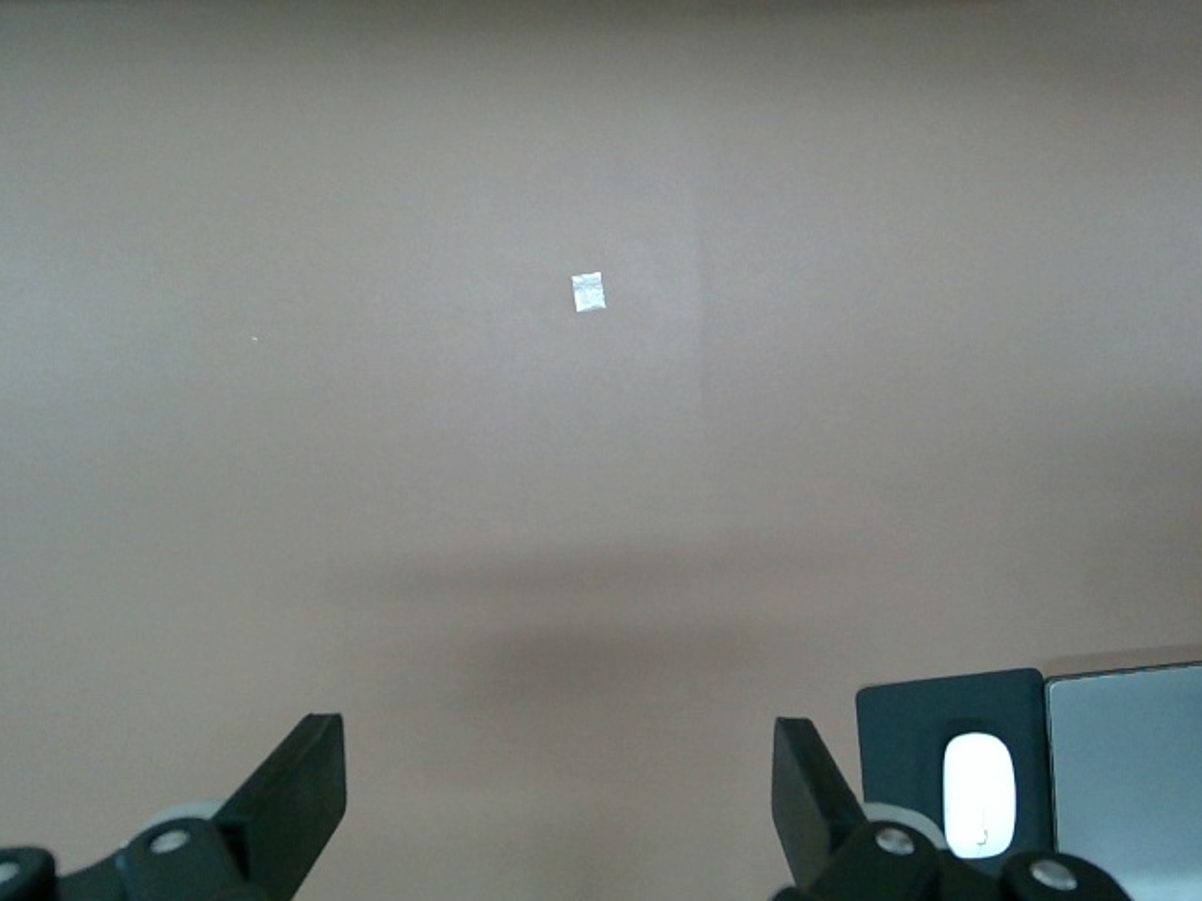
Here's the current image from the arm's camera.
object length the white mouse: 110 mm
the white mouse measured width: 61 mm
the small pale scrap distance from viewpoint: 596 mm
